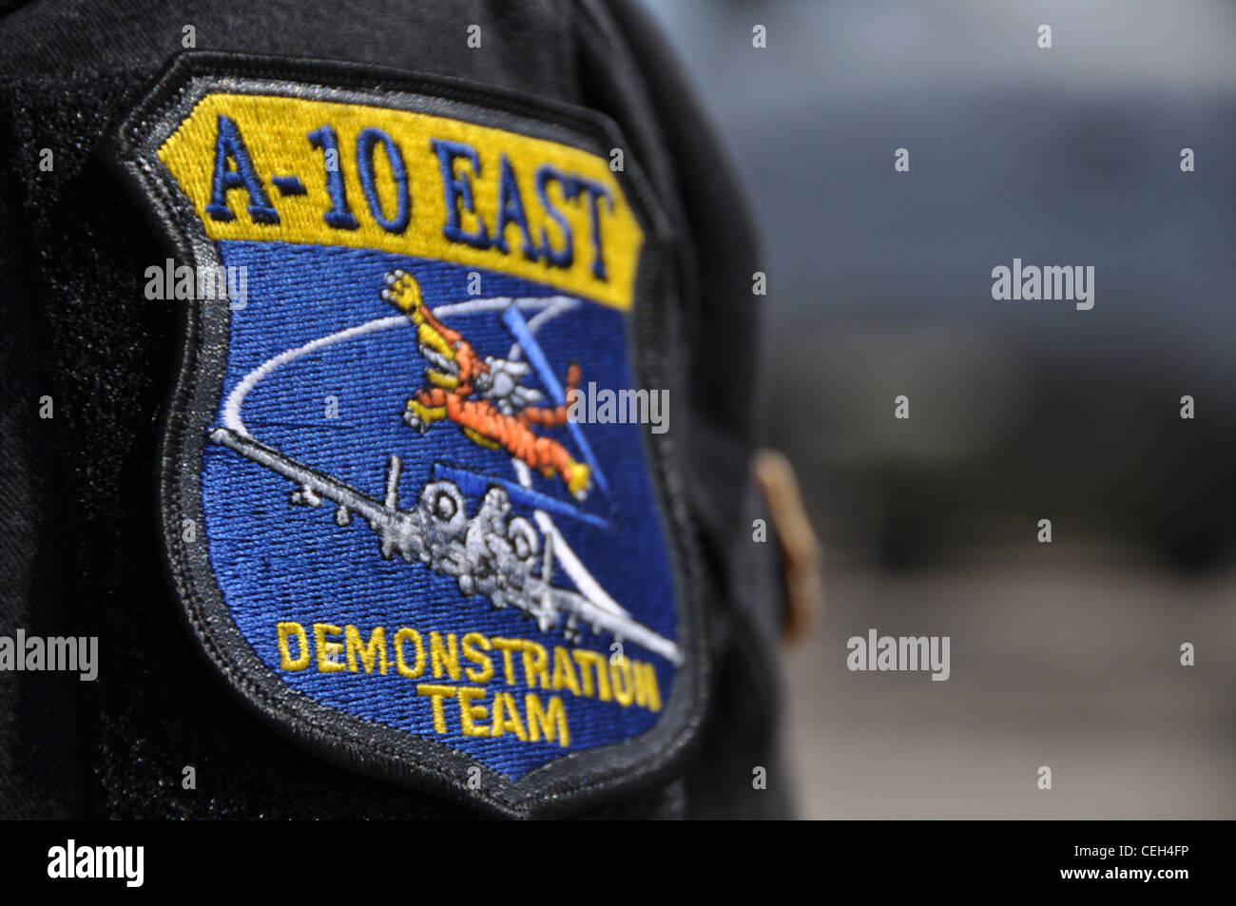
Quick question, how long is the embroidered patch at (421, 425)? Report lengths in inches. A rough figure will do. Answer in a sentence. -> End to end, the embroidered patch at (421, 425) spans about 4 inches.
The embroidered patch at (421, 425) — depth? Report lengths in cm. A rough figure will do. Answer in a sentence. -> The z-distance from the camera to the embroidered patch at (421, 425) is 27 centimetres.
